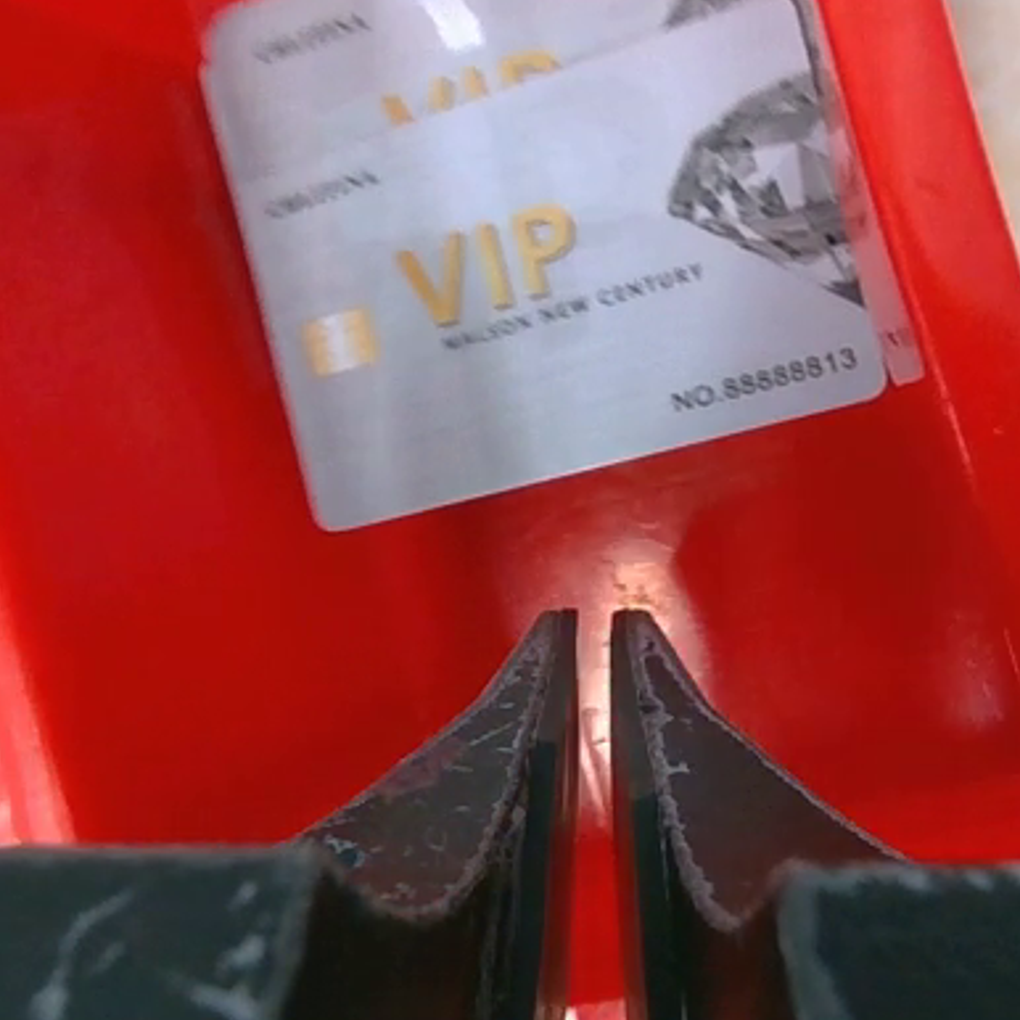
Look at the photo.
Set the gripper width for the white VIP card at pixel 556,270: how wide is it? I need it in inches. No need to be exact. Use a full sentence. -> The white VIP card at pixel 556,270 is roughly 2 in across.
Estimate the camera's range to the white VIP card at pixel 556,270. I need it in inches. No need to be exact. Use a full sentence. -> The estimated depth of the white VIP card at pixel 556,270 from the camera is 6 in.
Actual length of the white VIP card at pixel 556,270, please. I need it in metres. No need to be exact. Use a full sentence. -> In real life, the white VIP card at pixel 556,270 is about 0.08 m long.
